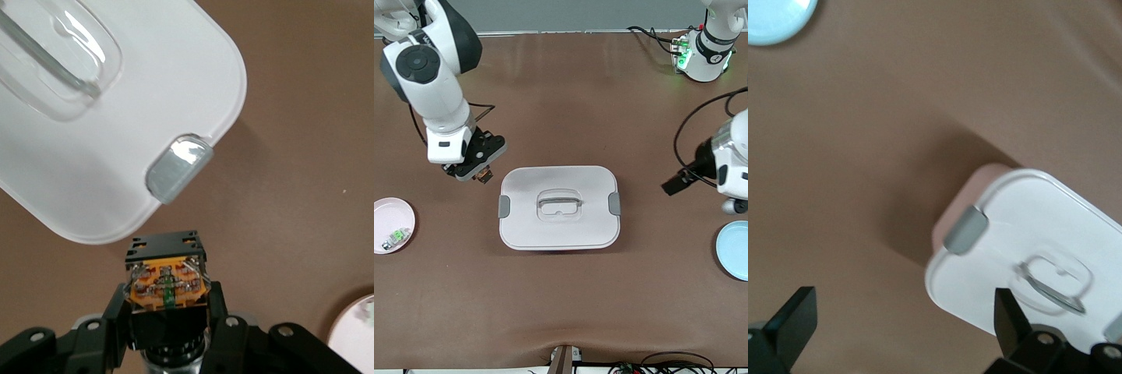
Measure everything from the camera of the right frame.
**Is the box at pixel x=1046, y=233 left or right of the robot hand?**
Right, judging by the image.

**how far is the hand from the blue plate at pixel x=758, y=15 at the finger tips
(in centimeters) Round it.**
Around 45 centimeters, I'd say.

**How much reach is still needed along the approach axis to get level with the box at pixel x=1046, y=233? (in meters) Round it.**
Roughly 0.24 meters ahead of the tips.

